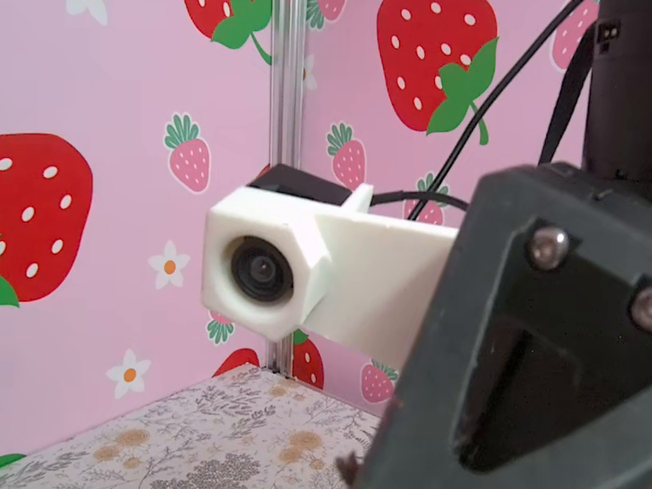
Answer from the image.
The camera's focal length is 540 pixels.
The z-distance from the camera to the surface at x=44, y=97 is 0.632 meters.
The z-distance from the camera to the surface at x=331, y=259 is 0.139 meters.
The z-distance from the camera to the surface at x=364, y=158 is 0.795 meters.
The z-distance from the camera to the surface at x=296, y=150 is 0.867 meters.
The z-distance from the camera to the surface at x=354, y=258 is 0.138 meters.
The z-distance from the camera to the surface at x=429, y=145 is 0.724 meters.
